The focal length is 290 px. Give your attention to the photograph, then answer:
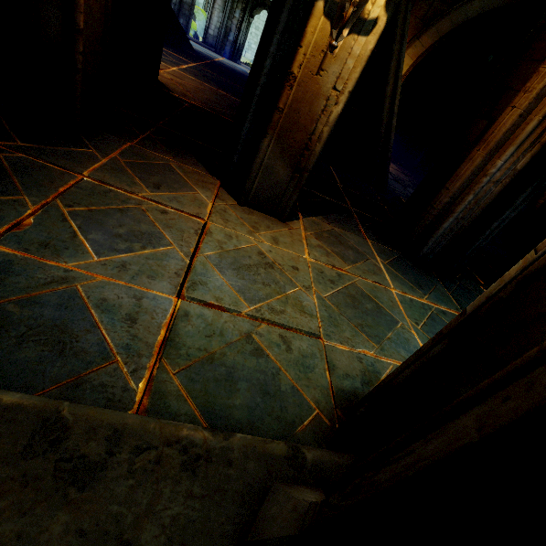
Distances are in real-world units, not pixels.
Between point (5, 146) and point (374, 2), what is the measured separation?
3.23 meters

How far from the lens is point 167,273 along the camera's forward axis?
6.92 ft

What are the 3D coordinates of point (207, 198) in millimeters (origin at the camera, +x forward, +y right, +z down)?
(3150, -706, -794)

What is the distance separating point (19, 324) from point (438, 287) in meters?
4.29

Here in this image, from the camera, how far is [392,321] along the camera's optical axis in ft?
9.33

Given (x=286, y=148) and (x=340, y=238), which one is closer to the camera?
(x=286, y=148)

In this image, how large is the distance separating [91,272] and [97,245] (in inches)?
10.8

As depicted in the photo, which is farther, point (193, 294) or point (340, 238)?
point (340, 238)

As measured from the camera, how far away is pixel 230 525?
0.93 metres

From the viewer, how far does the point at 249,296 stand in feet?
7.32

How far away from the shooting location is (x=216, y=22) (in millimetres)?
15638

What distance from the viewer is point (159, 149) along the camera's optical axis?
12.0 feet

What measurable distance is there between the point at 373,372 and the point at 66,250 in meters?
2.30

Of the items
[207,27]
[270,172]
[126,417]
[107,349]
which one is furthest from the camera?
[207,27]

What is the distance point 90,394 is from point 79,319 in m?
0.44

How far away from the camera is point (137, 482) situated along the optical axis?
0.92 meters

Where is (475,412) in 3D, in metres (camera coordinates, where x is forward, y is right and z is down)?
(0.51, 0.36, 0.24)

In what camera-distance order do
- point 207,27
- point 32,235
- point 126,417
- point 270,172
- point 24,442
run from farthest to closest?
point 207,27
point 270,172
point 32,235
point 126,417
point 24,442

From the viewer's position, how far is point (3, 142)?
7.99 ft

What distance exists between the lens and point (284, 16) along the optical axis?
2631 millimetres

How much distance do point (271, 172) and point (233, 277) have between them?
1447 millimetres

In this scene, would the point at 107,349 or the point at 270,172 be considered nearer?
the point at 107,349

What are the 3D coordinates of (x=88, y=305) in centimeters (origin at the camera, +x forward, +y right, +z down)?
(165, -104, 18)
